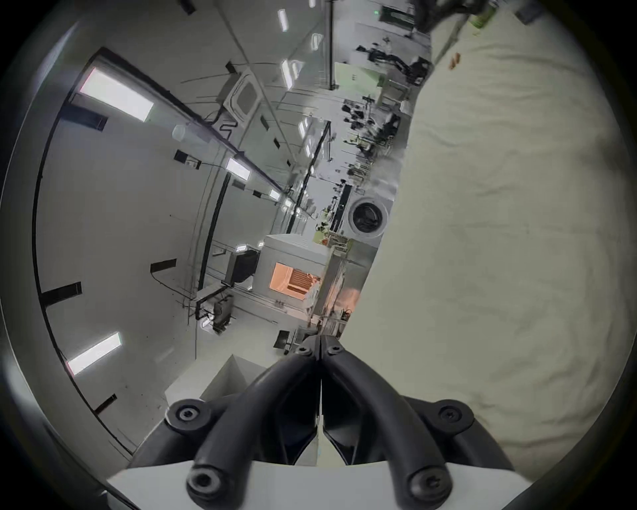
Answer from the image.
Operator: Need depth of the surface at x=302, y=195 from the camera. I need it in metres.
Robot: 9.0 metres.
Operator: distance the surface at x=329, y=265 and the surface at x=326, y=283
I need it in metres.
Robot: 0.2 metres.
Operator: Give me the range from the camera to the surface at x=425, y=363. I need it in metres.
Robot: 0.3 metres.
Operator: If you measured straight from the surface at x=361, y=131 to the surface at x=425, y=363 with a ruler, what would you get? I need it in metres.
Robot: 6.5 metres.
